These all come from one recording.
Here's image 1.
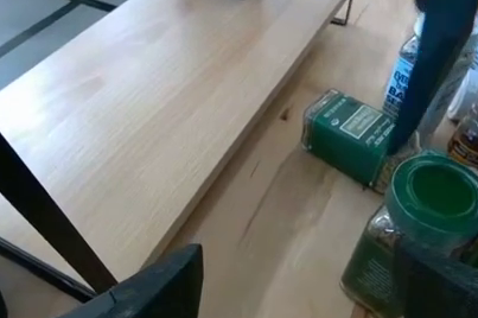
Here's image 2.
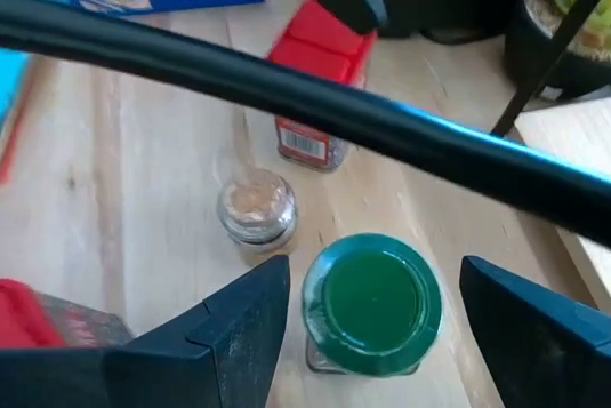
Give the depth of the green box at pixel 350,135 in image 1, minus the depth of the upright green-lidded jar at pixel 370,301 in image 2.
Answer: 169 mm
